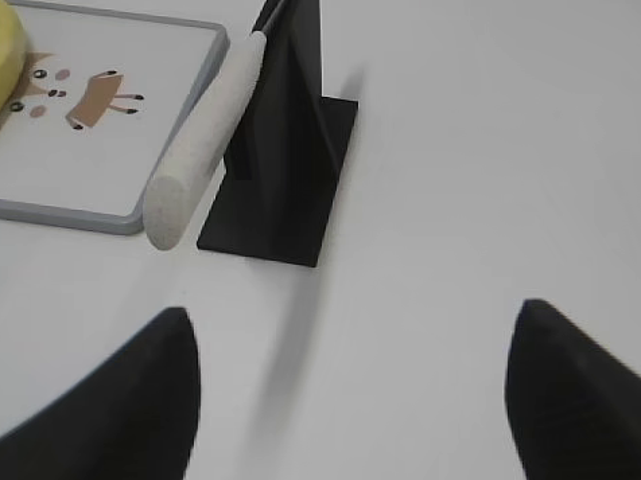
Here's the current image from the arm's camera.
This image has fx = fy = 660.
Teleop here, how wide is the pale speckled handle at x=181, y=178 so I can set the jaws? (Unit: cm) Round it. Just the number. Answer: 2
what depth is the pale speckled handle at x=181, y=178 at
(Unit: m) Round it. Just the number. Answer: 0.26
